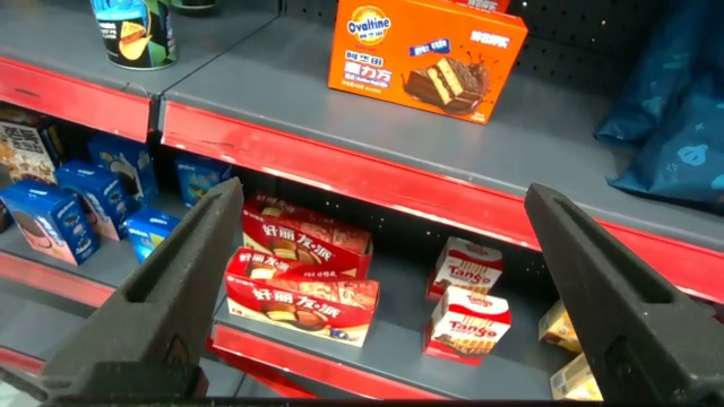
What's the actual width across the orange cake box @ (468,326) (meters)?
roughly 0.112m
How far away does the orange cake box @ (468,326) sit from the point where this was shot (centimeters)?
roughly 57.1cm
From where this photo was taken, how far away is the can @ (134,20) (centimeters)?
roughly 33.0cm
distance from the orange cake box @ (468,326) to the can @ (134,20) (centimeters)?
roughly 57.0cm
